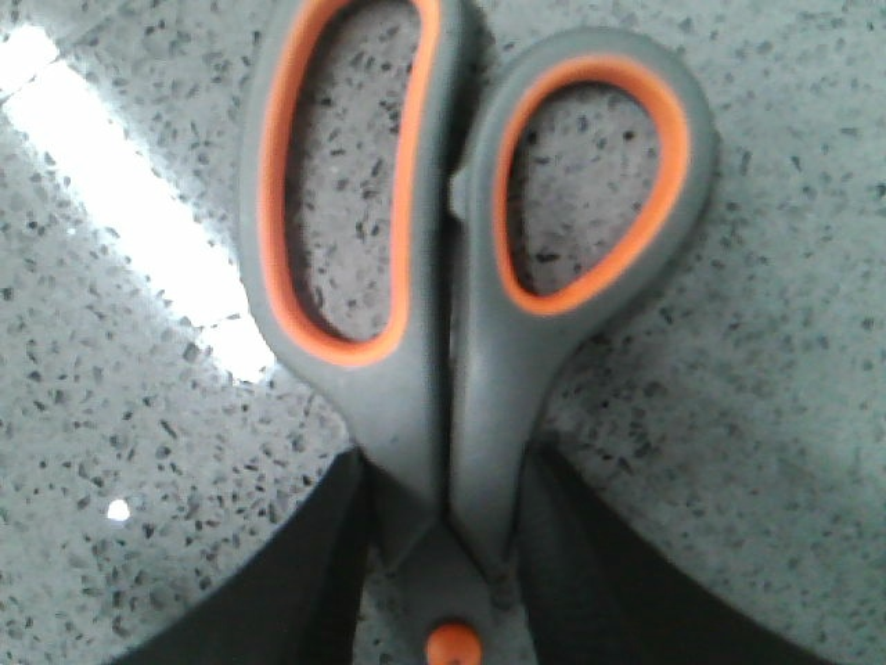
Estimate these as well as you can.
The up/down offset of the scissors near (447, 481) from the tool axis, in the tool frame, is 0.3 cm up.
